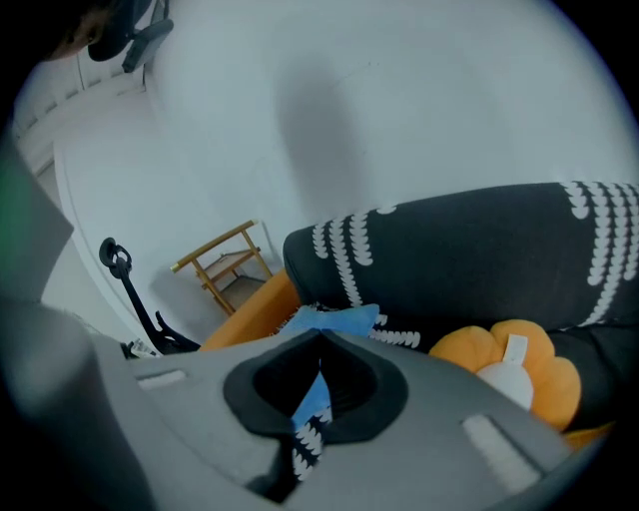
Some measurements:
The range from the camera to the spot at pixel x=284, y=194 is 0.48m.
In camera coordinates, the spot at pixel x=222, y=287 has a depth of 1.06m.
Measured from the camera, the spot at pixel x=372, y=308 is 0.37m away.
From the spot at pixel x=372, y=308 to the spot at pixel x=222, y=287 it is 1.16m.
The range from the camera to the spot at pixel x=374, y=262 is 0.34m.
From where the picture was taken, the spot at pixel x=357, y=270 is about 0.38m away.
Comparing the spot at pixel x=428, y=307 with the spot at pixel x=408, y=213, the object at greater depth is the spot at pixel x=428, y=307.
